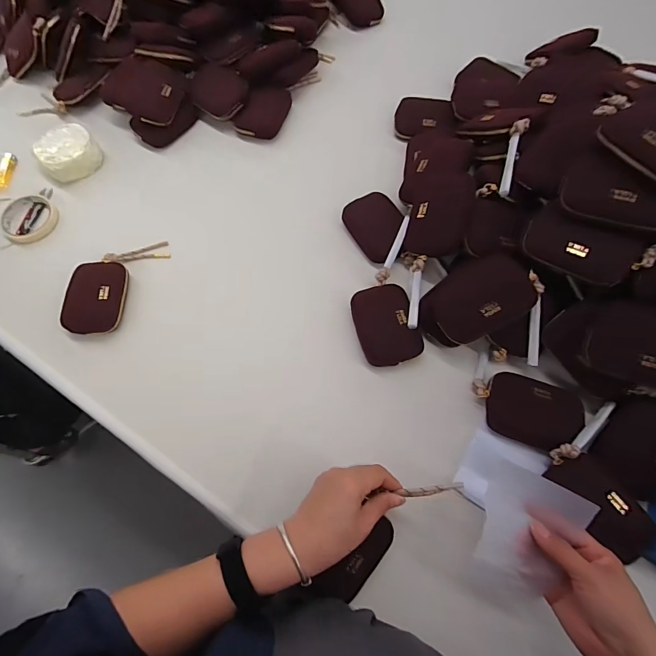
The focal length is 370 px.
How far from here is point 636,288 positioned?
0.478 metres

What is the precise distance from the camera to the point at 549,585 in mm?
352

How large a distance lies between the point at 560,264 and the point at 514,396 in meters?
0.170

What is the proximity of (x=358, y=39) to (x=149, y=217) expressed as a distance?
0.587m

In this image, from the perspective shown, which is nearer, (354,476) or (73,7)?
(354,476)

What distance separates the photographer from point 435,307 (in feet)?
1.711

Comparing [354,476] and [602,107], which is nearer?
[354,476]

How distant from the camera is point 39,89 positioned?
0.761 metres

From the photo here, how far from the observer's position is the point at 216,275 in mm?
595

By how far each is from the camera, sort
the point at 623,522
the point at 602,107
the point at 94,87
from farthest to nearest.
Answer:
the point at 94,87, the point at 602,107, the point at 623,522

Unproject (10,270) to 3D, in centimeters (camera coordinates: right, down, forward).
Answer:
(-51.4, -9.1, 57.3)

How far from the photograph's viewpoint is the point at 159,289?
57.4 centimetres

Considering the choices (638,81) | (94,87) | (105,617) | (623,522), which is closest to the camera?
(105,617)

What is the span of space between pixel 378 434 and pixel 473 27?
94.4 cm

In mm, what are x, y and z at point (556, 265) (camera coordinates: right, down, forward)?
(278, -75, 475)

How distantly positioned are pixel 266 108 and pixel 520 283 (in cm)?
53.7

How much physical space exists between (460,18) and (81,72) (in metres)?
0.834

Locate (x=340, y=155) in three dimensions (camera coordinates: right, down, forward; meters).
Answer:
(0.019, -0.290, 0.650)

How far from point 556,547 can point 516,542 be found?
34 mm

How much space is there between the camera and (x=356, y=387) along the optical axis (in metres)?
0.528

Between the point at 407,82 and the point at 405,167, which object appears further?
the point at 407,82

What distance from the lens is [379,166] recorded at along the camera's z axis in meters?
0.643

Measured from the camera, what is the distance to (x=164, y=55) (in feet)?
2.269
